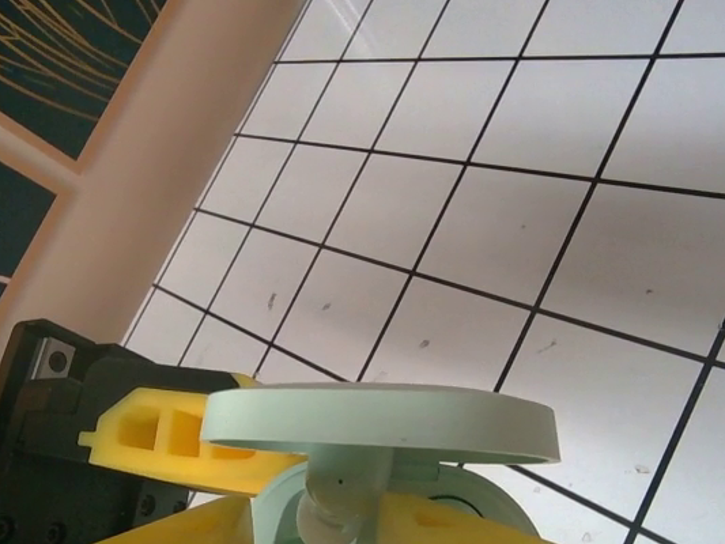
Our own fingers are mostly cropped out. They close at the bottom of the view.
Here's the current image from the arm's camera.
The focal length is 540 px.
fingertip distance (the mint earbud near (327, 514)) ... 0.4 cm.
